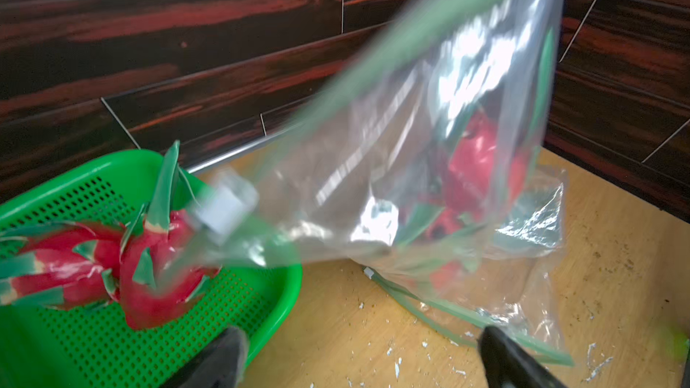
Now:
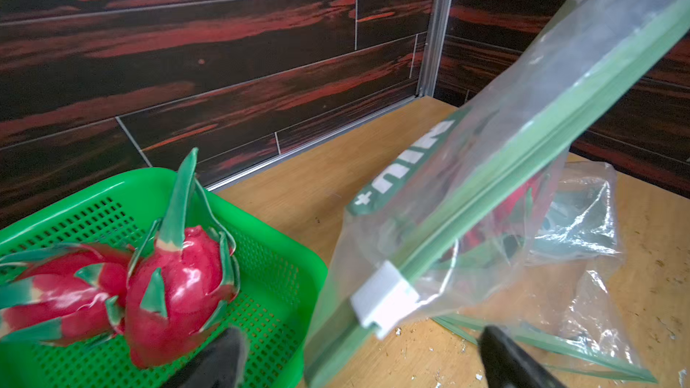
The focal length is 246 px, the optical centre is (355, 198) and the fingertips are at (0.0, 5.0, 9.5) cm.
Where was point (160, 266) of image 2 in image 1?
[149, 245]
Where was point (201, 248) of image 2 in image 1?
[185, 229]
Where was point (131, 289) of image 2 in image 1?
[124, 264]
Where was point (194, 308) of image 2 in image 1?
[180, 281]
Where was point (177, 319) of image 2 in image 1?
[165, 291]
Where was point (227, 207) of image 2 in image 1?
[210, 191]
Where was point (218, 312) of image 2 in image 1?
[202, 284]
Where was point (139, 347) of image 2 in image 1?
[133, 313]
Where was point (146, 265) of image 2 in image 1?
[136, 244]
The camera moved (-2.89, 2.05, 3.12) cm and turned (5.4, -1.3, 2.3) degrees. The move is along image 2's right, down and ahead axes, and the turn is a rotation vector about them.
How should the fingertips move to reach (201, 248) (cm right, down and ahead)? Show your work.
Match in image 1: (185, 229)
Lens distortion: small, but non-square pixels can throw off triangulation
Estimated depth: about 25.1 cm
Right of the camera: about -15.8 cm
Down from the camera: about 4.7 cm
From the fingertips = (right, down, depth) - fingertips = (-15.8, 4.7, 25.1) - (0.0, 5.0, 9.5) = (-15.8, -0.3, 15.6) cm
Is that point where the fingertips would close? no
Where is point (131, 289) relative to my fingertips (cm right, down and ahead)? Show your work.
Match in image 1: (124, 264)
Lens distortion: small
Corrected for the turn = (124, 264) rotated by (-5.4, 1.3, -2.3) degrees = (130, 297)
Parallax in y = 297 - 289 = 8 px, too small to triangulate
Estimated depth: about 21.6 cm
Right of the camera: about -19.8 cm
Down from the camera: about 7.4 cm
From the fingertips = (right, down, depth) - fingertips = (-19.8, 7.4, 21.6) - (0.0, 5.0, 9.5) = (-19.8, 2.4, 12.1) cm
Is that point where the fingertips would close? no
